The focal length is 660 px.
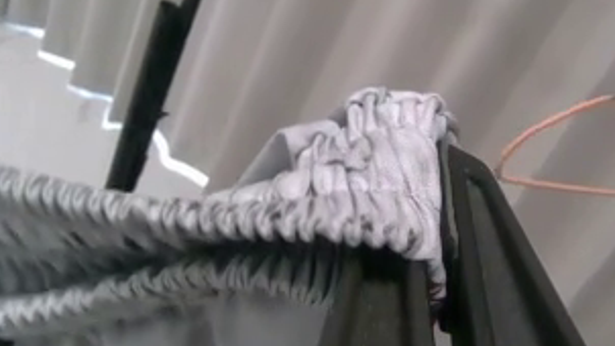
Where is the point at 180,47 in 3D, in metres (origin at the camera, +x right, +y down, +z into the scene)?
(-0.159, -0.159, 0.858)

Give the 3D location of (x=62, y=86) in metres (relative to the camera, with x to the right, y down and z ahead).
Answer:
(-0.684, -0.243, 1.925)

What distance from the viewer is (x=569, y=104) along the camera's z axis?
3.690 feet

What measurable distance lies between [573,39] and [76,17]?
1.382 m

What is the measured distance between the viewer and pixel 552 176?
3.954 feet

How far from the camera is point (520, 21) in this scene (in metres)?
1.194

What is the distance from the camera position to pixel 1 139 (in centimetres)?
165.3

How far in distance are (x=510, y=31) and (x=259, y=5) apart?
0.619 meters

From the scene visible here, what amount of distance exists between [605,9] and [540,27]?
0.119 m

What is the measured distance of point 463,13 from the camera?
1261mm

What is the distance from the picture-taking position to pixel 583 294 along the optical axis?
3.898 feet

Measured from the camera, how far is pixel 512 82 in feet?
4.041

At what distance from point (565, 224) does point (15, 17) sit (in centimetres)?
169.5

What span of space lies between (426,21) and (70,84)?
3.647 feet

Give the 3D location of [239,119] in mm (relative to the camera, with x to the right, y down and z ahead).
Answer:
(-160, -131, 1623)

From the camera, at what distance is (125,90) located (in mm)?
1838

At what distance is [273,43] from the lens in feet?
4.978
